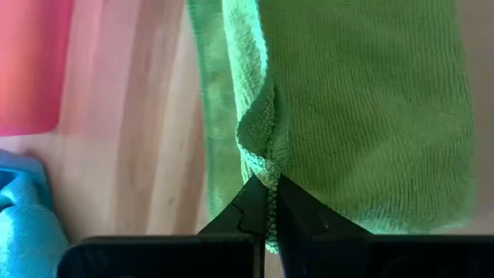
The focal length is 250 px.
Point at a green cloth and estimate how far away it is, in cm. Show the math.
Pixel: (336, 96)
Edges: (206, 128), (470, 102)
Apparent size = sqrt((470 - 206)**2 + (128 - 102)**2) = 265 px
True size ~ 15.3 cm
Distance from the camera = focal length * true size / apparent size = 250 * 15.3 / 265 = 14.4 cm
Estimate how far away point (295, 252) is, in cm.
7.0
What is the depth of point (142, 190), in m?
0.200
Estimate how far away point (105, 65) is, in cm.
21.6
